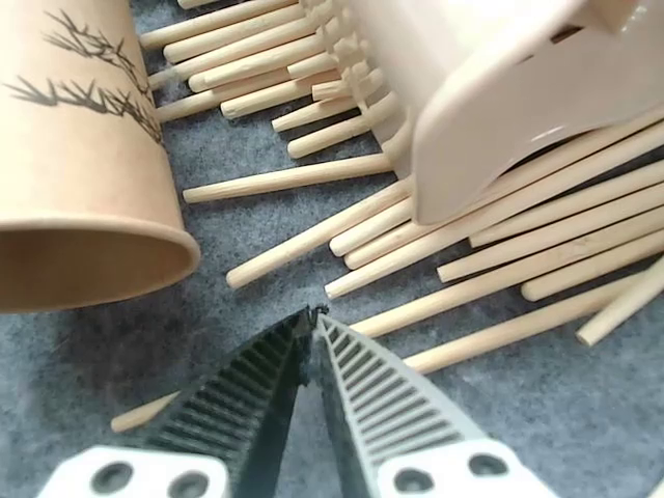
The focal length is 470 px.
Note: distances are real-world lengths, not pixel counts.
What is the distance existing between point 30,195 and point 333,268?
0.08 m

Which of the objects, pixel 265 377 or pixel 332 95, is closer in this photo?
pixel 265 377

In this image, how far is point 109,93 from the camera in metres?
0.11

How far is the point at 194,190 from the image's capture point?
143 millimetres

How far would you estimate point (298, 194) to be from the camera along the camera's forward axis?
143 millimetres

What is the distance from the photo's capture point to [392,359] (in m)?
0.11

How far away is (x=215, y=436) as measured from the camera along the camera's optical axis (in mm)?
86

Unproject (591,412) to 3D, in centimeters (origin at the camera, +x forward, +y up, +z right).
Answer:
(12.4, -4.3, 6.9)

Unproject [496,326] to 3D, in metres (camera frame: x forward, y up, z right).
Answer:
(0.126, -0.021, 0.044)

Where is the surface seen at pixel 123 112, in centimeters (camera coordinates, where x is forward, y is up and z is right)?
(10.7, 3.1, -4.7)

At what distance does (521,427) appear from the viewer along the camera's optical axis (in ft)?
0.41

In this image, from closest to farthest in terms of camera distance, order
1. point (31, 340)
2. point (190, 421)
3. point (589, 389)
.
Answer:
point (190, 421) < point (589, 389) < point (31, 340)

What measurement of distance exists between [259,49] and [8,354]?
0.12 meters

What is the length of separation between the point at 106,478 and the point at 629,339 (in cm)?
12.6

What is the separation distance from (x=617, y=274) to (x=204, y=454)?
0.11 meters

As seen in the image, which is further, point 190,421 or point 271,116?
point 271,116

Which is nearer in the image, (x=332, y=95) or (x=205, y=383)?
(x=205, y=383)

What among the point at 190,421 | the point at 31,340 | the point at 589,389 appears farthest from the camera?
the point at 31,340

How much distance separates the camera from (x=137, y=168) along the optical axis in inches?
4.10

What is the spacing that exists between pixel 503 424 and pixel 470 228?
0.05m

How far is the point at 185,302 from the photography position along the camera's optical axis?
14.3 cm

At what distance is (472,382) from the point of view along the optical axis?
5.07 inches

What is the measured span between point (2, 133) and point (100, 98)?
0.02 metres
